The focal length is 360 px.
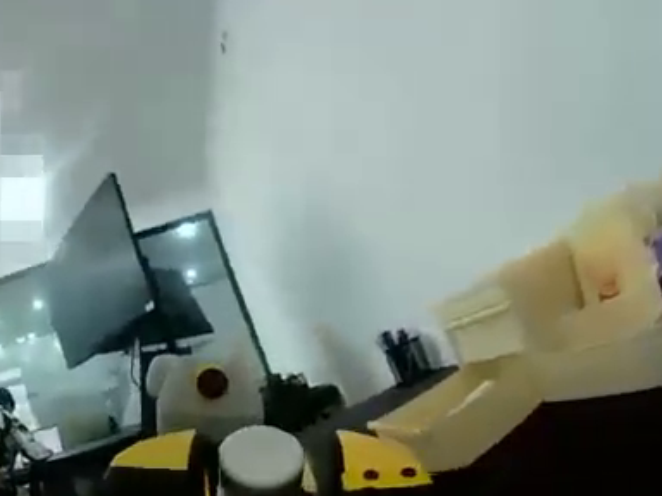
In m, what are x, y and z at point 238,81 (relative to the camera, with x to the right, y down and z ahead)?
(-0.382, -0.742, 1.461)

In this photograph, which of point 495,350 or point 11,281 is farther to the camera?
point 11,281

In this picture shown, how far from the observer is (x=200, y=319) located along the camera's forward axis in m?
1.478

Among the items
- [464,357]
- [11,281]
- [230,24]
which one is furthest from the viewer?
[11,281]

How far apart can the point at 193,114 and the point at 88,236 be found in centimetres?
147.0

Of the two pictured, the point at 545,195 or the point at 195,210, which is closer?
the point at 545,195

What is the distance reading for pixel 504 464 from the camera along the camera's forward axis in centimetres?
24.0

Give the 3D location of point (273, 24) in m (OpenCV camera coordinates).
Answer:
(-0.160, -0.738, 1.032)

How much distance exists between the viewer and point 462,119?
574 millimetres

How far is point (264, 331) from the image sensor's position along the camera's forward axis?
242.5 centimetres

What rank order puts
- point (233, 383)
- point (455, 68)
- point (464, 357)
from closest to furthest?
point (233, 383)
point (464, 357)
point (455, 68)

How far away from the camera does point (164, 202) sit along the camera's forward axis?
272.7cm

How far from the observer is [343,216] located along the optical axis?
1060mm

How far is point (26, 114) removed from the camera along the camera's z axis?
132.7 cm

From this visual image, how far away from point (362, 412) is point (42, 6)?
72.93 inches

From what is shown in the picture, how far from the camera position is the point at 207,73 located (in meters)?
1.788

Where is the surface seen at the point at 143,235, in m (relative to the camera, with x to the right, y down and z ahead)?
(-1.514, -0.119, 2.704)

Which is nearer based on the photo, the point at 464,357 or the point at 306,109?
the point at 464,357

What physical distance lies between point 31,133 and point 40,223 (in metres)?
0.940

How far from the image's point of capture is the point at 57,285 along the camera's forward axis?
0.933 m

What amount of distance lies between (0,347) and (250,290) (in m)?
2.170

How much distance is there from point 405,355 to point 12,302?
9.829ft

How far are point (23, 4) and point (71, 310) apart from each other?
131.0cm
